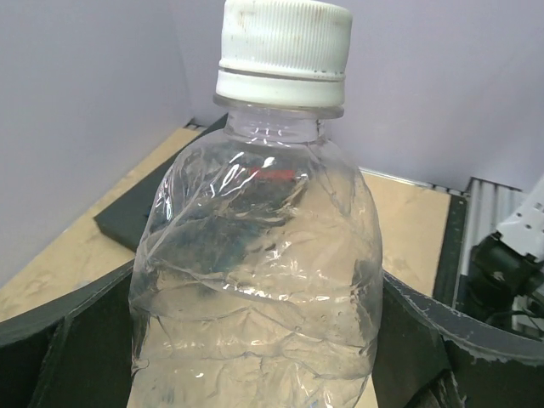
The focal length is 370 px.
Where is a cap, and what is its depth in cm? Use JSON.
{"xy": [286, 36], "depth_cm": 8.5}
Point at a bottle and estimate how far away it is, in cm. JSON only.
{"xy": [255, 292], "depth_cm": 8.7}
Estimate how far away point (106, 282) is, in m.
0.113
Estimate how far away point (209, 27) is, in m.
0.840
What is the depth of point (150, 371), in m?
0.097
